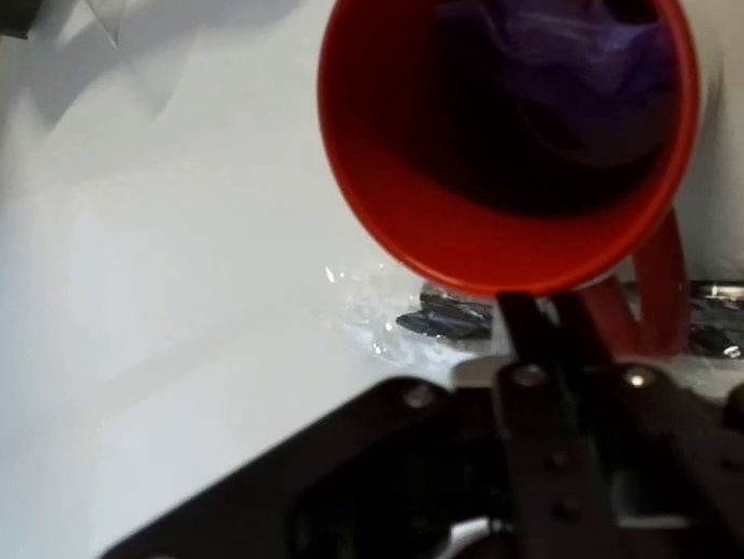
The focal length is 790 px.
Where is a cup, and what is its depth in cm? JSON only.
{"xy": [489, 214], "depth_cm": 21.6}
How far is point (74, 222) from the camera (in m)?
0.411
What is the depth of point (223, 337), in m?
0.382
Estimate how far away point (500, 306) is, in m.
0.161
